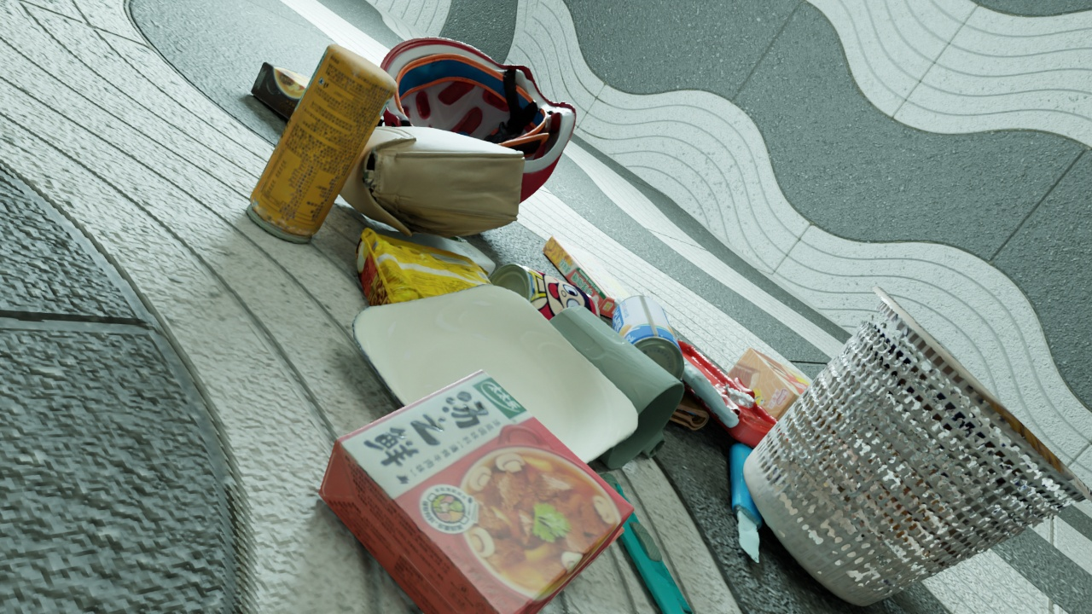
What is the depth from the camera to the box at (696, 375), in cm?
82.8
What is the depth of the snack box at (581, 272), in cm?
101.4
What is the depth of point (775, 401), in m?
0.847
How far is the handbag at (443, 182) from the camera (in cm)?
70.3
